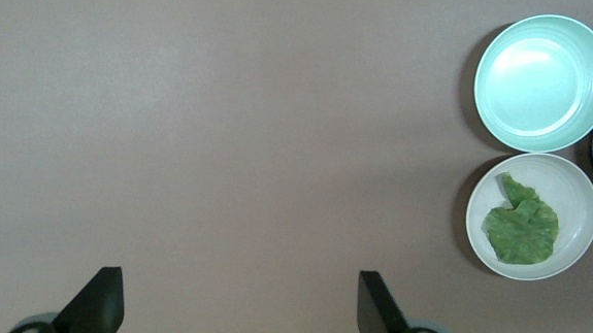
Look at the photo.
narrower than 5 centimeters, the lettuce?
No

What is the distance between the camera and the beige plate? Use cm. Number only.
60.5

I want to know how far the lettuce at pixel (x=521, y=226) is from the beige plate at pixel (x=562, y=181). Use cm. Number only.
9.1

